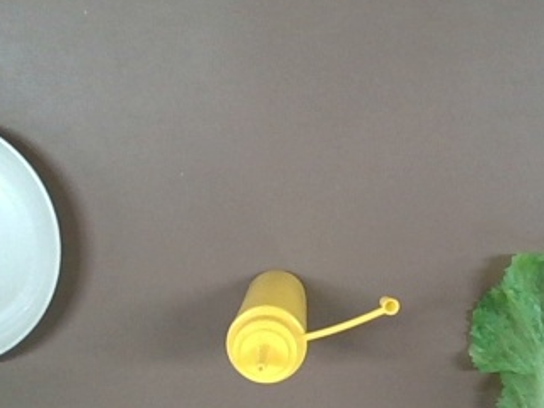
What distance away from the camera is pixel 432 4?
1.619ft

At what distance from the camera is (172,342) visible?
0.535 meters

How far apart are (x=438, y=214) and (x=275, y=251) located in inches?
5.16

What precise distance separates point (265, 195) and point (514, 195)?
0.194 metres

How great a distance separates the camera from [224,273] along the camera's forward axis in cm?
52.6

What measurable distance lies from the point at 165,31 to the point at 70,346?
0.263 meters

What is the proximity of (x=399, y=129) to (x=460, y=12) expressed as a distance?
0.097m

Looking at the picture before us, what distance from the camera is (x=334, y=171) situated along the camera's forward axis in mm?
511

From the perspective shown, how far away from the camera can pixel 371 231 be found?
0.513 m

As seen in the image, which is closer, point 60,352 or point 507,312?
point 507,312

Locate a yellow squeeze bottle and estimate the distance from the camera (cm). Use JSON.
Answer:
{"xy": [265, 332], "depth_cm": 37.5}

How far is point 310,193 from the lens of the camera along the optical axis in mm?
514

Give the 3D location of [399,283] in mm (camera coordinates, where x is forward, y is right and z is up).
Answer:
(515, 101, -64)

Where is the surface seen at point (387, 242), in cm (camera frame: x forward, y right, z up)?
(51.3, 9.1, -3.1)

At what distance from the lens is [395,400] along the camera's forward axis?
52.3 cm

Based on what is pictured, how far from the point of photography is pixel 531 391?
0.485 m

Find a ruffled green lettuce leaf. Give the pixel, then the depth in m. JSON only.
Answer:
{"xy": [543, 341], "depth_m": 0.485}

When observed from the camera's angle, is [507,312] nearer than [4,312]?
Yes
